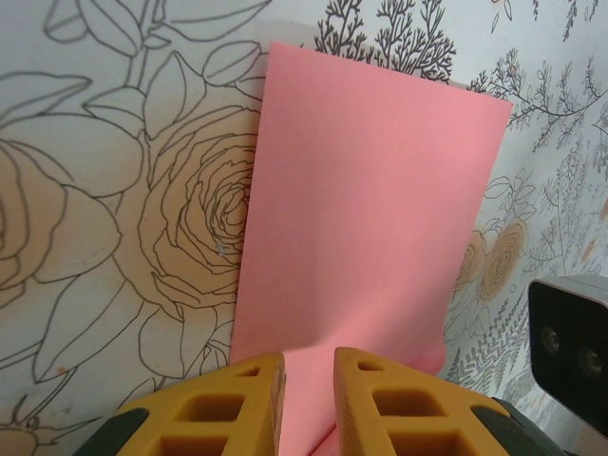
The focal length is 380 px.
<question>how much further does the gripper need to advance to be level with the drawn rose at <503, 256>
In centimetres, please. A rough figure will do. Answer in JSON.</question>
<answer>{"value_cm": 8}</answer>
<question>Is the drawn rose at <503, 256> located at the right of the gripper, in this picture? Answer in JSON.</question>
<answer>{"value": true}</answer>
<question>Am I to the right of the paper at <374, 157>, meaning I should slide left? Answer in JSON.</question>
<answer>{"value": false}</answer>
